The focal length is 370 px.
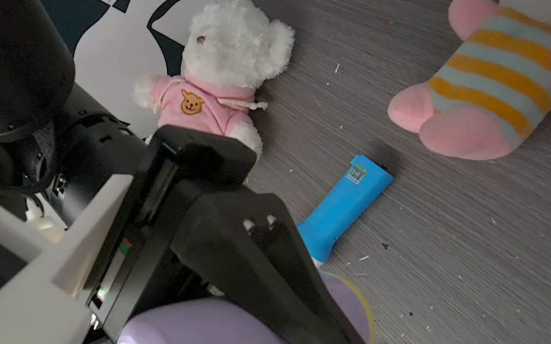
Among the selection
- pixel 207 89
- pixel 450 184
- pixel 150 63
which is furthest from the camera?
pixel 150 63

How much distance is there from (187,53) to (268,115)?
0.438 ft

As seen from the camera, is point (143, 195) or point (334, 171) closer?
point (143, 195)

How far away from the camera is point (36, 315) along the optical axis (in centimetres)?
7.0

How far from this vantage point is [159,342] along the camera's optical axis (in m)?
0.10

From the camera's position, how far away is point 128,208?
0.427 feet

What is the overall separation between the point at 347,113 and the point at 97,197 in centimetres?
37.6

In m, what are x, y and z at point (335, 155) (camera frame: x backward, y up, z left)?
(-0.459, 0.015, -0.061)

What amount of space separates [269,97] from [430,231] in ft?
0.83

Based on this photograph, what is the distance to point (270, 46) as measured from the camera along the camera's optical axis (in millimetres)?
494

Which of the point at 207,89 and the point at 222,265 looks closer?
the point at 222,265

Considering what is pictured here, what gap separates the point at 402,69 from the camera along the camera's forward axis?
43.6cm

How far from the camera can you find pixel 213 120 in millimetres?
493

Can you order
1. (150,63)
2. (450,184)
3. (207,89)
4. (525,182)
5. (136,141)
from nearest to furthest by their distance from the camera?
(136,141)
(525,182)
(450,184)
(207,89)
(150,63)

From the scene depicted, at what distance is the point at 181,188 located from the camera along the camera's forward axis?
127mm

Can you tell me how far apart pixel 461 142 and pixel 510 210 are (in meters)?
0.08

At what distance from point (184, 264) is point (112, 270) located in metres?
0.03

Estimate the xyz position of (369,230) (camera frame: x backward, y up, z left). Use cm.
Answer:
(-41.9, -5.8, -9.0)

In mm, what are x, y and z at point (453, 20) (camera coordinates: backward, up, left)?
(-376, 114, -137)

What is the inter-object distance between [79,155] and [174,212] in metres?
0.06

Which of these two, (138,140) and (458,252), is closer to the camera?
(138,140)

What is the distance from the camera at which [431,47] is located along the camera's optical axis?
424 mm

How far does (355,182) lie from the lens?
40.5cm
